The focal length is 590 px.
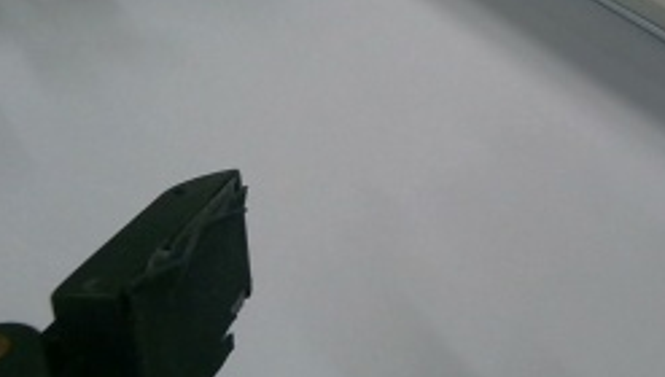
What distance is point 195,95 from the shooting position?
0.25m

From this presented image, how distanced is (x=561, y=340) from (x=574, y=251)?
0.104ft

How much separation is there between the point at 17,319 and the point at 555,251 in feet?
0.57

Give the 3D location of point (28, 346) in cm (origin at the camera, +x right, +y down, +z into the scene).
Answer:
(-3.1, 1.6, 6.7)

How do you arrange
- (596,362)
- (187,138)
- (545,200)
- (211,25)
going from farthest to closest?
1. (211,25)
2. (187,138)
3. (545,200)
4. (596,362)

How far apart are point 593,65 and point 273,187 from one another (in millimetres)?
142

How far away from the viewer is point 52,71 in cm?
27.4

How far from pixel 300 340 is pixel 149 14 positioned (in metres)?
0.18

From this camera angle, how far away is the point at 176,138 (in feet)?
0.79

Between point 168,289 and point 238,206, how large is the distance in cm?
2.1

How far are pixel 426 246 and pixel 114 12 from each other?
196 mm

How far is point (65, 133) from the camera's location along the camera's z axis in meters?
0.25

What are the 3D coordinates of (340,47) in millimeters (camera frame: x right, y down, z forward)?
(4, -63, 261)

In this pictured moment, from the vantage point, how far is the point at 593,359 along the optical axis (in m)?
0.17

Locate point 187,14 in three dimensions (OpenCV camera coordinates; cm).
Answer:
(-6.7, -8.2, 28.7)

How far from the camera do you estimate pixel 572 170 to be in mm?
205

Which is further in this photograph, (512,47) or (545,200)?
(512,47)

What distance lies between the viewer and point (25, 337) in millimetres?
68

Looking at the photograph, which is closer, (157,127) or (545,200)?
(545,200)

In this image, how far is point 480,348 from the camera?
0.17 metres

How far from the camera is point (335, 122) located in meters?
0.23

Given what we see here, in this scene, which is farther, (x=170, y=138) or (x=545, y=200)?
(x=170, y=138)

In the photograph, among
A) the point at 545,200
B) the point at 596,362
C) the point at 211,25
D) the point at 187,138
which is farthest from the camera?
the point at 211,25
